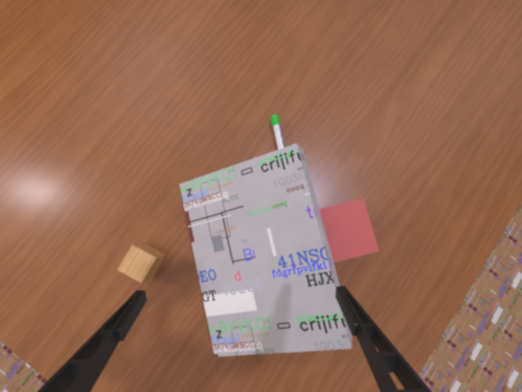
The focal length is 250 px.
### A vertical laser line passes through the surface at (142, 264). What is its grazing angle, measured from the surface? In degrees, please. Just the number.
90

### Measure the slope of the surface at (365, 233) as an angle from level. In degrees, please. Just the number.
0

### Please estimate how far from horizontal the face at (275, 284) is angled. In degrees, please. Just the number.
24

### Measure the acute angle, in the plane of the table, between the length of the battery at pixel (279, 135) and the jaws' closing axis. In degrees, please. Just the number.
80

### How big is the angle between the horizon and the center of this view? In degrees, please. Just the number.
82

